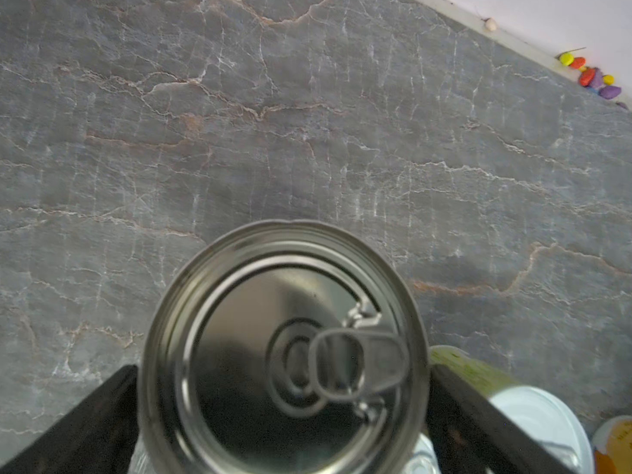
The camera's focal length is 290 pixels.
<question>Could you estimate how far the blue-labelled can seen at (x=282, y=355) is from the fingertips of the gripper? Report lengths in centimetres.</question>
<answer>Approx. 1.3 cm.</answer>
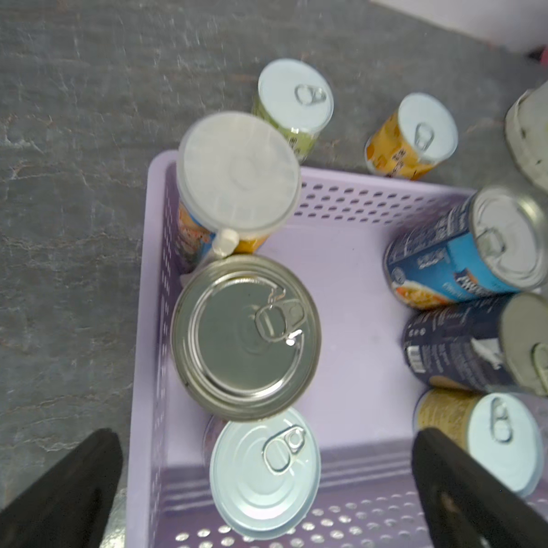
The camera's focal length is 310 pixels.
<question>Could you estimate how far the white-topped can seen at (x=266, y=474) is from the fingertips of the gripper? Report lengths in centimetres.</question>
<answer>Approx. 13.1 cm.</answer>
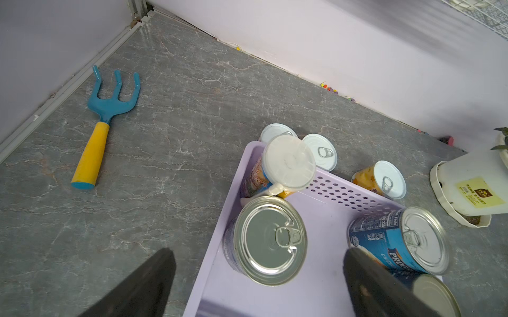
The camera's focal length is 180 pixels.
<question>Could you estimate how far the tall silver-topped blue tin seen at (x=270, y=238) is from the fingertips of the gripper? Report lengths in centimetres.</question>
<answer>Approx. 10.0 cm.</answer>
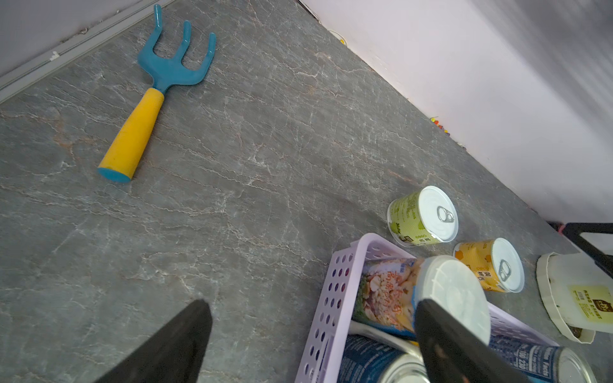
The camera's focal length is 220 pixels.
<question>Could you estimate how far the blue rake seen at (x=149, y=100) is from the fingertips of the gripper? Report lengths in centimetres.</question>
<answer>Approx. 26.3 cm.</answer>
